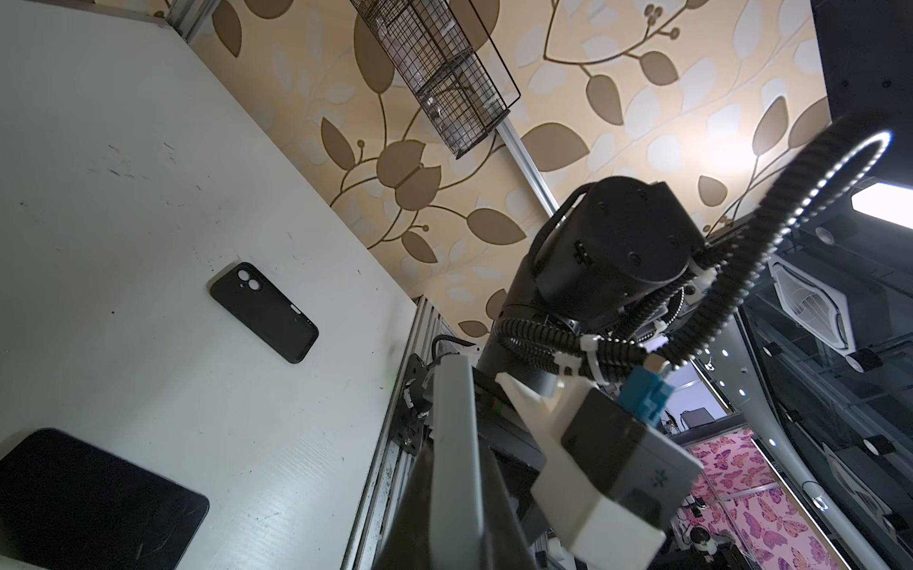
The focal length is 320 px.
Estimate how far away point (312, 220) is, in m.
0.653
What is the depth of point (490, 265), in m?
0.843
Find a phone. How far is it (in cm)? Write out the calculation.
Location: (242, 289)
Edges: (251, 329), (282, 293)
Apparent size = √((282 - 251)² + (329 - 293)²) = 48 px
True size ≈ 6.9 cm
Depth = focal length × true size / apparent size = 320 × 6.9 / 48 = 46.0 cm
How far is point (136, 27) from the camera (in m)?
0.521
